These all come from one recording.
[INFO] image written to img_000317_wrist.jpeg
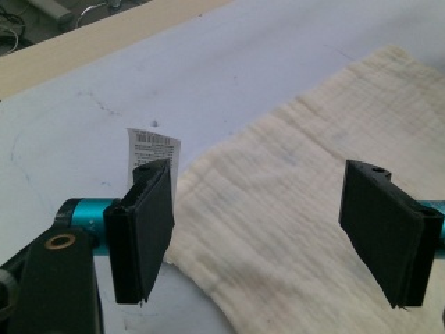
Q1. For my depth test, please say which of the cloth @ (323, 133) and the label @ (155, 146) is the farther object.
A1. cloth

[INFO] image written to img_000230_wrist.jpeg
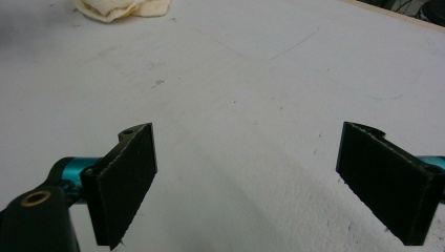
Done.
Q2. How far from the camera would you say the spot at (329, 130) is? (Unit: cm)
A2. 19.6

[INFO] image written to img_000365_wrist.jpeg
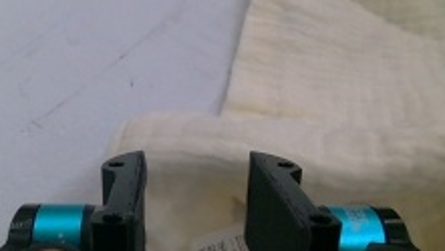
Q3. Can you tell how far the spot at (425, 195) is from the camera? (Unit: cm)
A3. 18.5

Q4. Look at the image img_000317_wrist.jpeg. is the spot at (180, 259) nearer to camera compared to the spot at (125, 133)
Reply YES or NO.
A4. YES

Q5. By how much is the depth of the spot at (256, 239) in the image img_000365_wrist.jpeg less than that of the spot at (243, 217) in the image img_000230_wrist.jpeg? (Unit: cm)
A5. 4.9

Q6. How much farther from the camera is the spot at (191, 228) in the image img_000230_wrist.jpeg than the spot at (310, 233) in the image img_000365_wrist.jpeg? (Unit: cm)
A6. 6.8

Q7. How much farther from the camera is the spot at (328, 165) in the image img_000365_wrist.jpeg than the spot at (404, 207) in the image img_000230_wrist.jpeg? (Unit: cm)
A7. 10.9

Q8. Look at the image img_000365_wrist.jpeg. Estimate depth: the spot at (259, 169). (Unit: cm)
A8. 10.5

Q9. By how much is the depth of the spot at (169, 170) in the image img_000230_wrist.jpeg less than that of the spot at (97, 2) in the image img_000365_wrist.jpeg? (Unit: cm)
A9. 5.4

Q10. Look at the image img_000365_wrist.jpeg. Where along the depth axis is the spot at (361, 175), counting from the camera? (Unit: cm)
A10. 18.0

